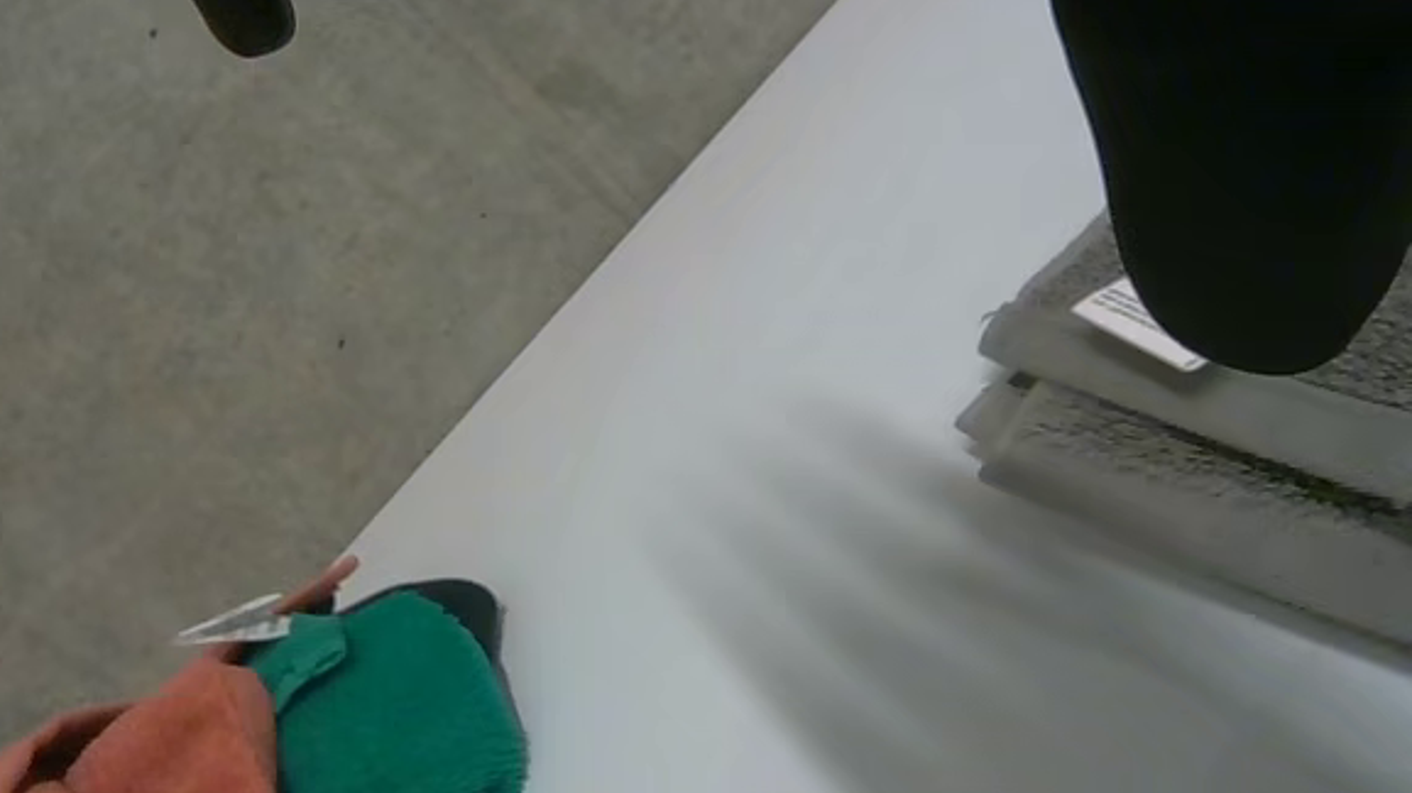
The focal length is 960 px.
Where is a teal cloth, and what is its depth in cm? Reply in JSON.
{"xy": [397, 733], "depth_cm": 33.9}
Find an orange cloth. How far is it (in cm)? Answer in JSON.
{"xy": [170, 769], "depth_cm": 31.8}
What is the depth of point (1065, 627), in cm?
23.6
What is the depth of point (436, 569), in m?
0.529
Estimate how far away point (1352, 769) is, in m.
0.177
